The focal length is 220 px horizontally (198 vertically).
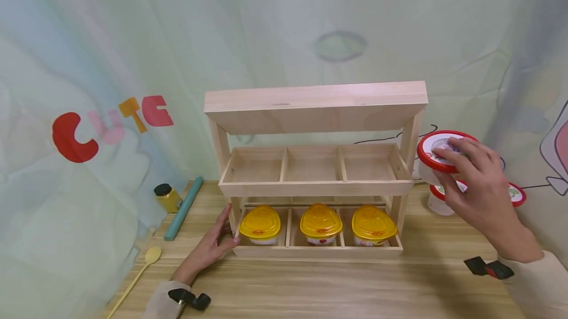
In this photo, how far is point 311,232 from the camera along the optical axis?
478mm

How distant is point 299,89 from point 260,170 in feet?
0.78

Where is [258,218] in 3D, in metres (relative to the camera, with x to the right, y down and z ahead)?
(-0.079, 0.154, 0.506)

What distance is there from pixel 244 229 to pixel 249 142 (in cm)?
28.3

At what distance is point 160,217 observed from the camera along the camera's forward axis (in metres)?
0.63

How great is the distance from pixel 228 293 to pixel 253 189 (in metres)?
0.26

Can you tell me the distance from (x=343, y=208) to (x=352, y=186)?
6.98 inches

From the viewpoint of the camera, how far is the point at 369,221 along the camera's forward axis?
0.49 m

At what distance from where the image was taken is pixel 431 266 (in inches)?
18.99

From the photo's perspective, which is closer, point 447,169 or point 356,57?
point 447,169

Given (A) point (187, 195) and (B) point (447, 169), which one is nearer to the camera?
(B) point (447, 169)

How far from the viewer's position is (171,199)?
62.9 cm

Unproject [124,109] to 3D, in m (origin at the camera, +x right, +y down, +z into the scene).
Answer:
(-0.387, -0.129, 0.500)

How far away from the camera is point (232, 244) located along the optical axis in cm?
50.3

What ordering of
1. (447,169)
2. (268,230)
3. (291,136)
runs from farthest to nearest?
(291,136)
(268,230)
(447,169)

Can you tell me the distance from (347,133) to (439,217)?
1.195 feet

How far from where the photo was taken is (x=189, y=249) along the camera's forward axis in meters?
0.57

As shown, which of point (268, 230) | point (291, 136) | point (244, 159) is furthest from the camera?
point (291, 136)

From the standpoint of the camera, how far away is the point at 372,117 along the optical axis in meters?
0.44

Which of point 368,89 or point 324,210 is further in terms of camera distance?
point 324,210

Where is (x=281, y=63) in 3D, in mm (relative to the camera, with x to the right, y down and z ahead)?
(-26, -243, 495)

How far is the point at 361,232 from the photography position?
0.47m

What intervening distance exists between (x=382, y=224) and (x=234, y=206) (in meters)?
0.35
